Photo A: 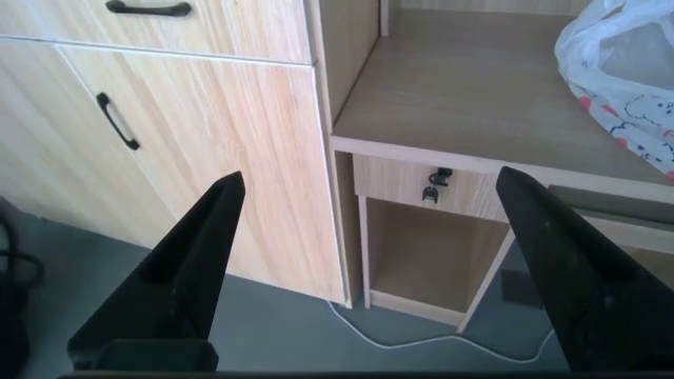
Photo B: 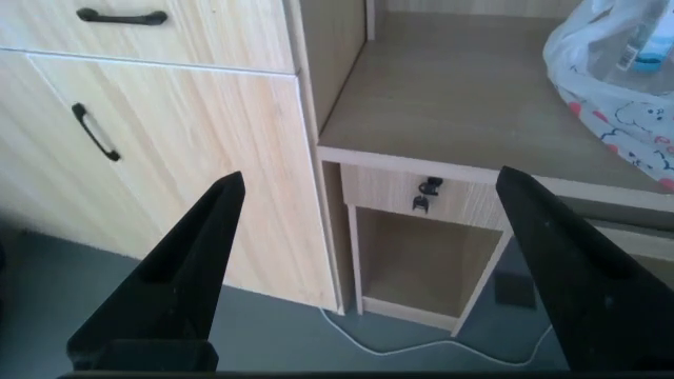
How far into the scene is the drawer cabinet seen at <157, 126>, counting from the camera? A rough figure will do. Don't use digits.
fifty-five centimetres
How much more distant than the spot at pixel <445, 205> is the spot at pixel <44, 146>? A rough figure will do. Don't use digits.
sixteen centimetres
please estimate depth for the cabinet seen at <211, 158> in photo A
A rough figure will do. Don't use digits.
sixty-three centimetres
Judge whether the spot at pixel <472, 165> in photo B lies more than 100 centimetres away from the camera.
nope
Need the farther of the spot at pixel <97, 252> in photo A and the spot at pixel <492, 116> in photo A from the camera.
the spot at pixel <97, 252> in photo A
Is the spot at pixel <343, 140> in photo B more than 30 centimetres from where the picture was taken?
yep
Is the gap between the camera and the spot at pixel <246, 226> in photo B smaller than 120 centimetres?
yep
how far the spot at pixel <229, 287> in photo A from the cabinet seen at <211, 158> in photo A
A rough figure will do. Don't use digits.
fifty-nine centimetres
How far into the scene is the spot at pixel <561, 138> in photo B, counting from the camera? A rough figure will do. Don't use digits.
forty-seven centimetres
